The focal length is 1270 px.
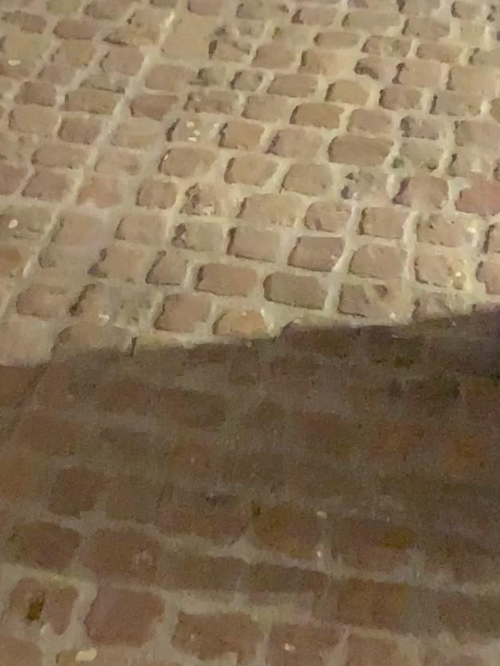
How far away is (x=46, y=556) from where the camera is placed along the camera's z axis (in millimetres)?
1648

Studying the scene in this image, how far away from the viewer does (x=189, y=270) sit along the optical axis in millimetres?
2189

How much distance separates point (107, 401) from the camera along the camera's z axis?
1902 mm

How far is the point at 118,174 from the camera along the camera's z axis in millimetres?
2429

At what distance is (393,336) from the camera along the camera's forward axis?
2057 millimetres

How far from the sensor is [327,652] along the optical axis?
1.54 m

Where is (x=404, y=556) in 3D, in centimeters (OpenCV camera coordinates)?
(21, 30, 167)

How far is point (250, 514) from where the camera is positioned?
5.63 feet

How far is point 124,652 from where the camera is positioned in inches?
60.1

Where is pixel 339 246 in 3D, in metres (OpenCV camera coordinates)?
(0.15, -0.15, 2.26)

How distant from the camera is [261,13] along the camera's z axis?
9.82 ft
